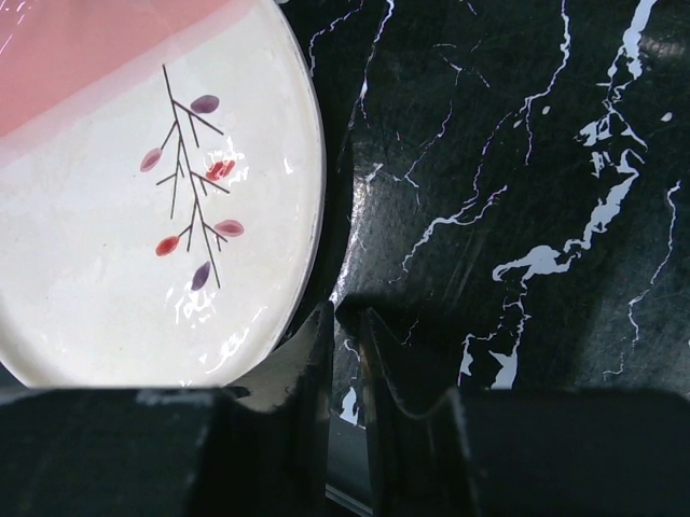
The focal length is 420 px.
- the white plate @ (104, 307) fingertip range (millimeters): 112
